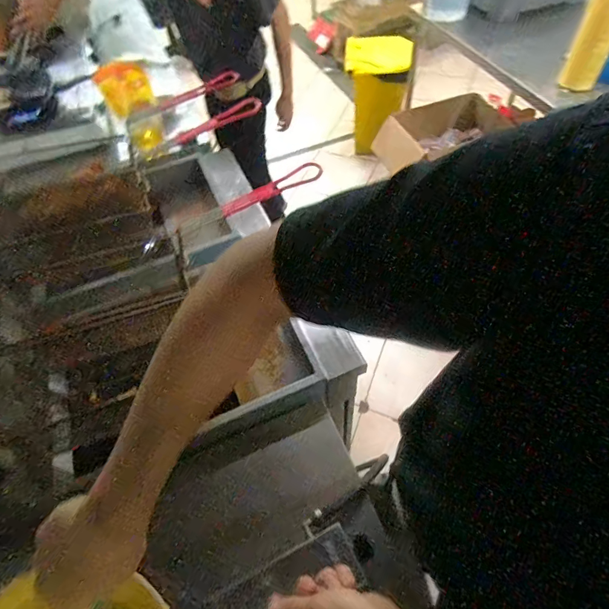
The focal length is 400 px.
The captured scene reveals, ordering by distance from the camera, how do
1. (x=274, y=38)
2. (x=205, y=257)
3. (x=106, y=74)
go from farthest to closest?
(x=274, y=38), (x=106, y=74), (x=205, y=257)

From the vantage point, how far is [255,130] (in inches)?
62.42

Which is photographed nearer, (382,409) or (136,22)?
(382,409)

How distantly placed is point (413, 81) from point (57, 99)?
1.72 meters

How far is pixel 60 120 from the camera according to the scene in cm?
125.5

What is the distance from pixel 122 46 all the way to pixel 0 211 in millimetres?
1449

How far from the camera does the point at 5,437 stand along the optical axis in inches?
24.31

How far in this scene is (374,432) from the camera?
157.7 cm

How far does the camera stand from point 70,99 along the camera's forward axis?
1261 millimetres

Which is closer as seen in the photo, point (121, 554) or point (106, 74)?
point (121, 554)

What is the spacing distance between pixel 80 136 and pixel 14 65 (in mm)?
428

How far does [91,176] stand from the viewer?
1005mm

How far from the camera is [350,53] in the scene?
2.13m

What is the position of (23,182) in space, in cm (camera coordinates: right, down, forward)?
(-85.3, -37.2, 121.8)

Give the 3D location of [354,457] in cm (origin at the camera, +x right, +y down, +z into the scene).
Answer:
(19.6, 59.4, 155.5)

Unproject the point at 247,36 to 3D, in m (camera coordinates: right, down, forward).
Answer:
(-0.189, -0.888, 1.328)

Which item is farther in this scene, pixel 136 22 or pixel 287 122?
pixel 136 22

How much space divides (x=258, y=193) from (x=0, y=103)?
1.12 meters

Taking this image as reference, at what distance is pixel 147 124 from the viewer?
123.4cm

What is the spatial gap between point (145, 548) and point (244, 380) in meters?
0.32

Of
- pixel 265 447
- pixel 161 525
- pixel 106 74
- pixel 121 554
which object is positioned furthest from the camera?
pixel 106 74

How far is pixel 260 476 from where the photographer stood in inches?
28.73

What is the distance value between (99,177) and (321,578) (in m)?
1.00
